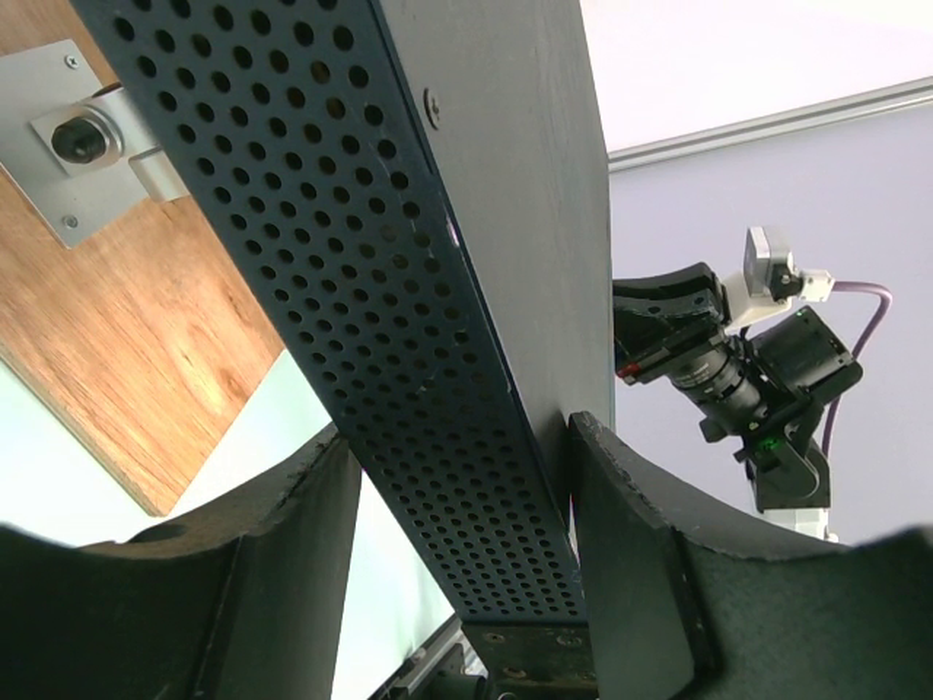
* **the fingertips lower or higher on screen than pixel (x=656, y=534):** higher
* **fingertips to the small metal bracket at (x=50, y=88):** 35.7 cm
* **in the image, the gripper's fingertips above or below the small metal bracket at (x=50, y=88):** below
